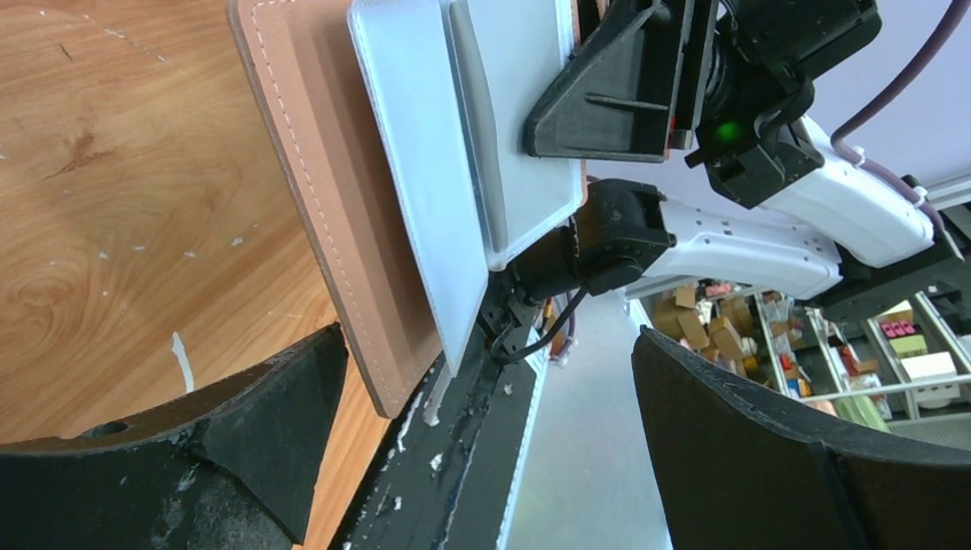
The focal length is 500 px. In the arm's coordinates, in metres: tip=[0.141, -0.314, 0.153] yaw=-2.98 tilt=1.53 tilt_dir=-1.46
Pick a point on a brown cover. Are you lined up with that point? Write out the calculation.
Brown cover: pixel (291, 33)
Spot straight below the gripper: (229, 429)
Gap right in the picture ≈ -0.089 m, after correcting for the viewing angle (in raw pixels, the point is right of the landing spot)
Gap up in the picture ≈ 0.020 m
Picture right, in the arm's axes = (cos(yaw), sin(yaw)) = (cos(-2.98), sin(-2.98)) = (-0.987, -0.161)
Picture up, in the arm's axes = (-sin(yaw), cos(yaw)) = (0.161, -0.987)
Move = gap right × picture right + gap up × picture up = -0.089 × (-0.987, -0.161) + 0.020 × (0.161, -0.987) = (0.091, -0.005) m
Goal = tip + move = (0.141, -0.314) + (0.091, -0.005) = (0.232, -0.319) m
Length of the move = √(0.091² + (-0.005)²) = 0.091 m
Lined up (within 0.02 m)? 0.091 ≥ 0.02, so no
